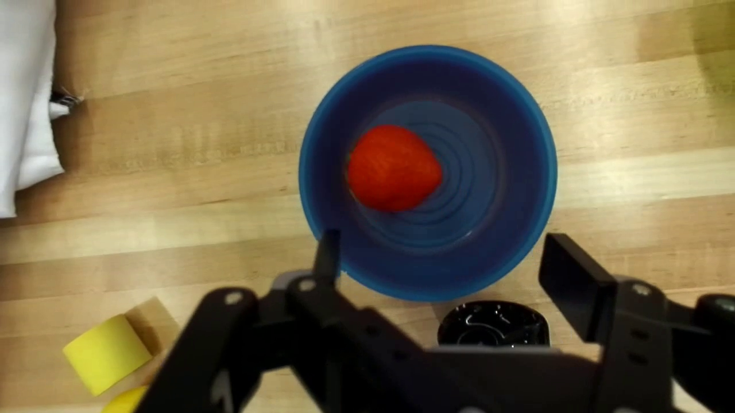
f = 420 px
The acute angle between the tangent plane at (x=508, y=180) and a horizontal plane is 73 deg.
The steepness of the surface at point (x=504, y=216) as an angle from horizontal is 76 deg.
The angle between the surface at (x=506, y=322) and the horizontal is 18 deg.
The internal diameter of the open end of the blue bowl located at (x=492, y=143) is 11.0 centimetres.
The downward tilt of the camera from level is 80 deg.
